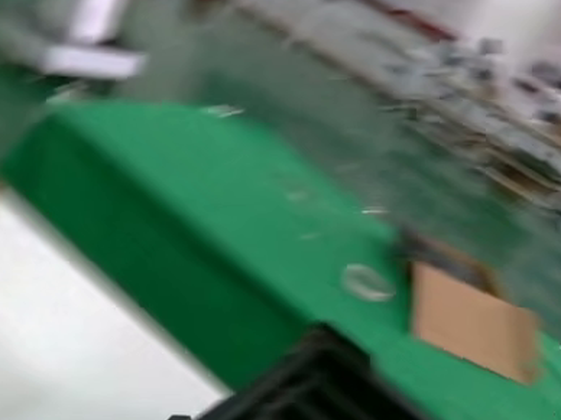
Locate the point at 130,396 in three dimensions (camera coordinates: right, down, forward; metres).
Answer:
(-0.147, 0.187, 0.592)

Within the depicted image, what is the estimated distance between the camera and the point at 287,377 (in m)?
0.486

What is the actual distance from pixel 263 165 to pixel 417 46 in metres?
5.453

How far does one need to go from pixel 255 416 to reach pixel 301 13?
23.102 feet

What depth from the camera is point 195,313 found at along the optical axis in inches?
40.58

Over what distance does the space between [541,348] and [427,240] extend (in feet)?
1.161

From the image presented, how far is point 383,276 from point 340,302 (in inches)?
8.18

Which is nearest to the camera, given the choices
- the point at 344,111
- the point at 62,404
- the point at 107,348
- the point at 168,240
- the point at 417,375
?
the point at 62,404

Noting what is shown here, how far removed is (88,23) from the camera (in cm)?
319.3

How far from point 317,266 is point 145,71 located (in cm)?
355.4

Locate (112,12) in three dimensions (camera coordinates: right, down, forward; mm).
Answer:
(-933, -1111, 3270)

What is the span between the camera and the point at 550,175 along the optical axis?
566.4cm

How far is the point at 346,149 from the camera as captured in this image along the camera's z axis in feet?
15.967

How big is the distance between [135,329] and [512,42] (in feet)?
20.161

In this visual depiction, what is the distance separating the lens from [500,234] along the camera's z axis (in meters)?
4.641

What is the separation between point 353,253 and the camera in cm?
121.0

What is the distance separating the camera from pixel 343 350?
1.744 feet

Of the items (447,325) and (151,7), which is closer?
(447,325)

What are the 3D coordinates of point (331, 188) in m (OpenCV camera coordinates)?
(0.140, -0.058, 1.513)

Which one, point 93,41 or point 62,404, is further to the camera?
point 93,41

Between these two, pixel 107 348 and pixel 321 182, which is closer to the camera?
pixel 107 348

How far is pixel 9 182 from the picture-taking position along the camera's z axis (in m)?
1.259

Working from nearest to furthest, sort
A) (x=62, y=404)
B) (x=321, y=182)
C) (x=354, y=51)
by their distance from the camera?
(x=62, y=404) < (x=321, y=182) < (x=354, y=51)
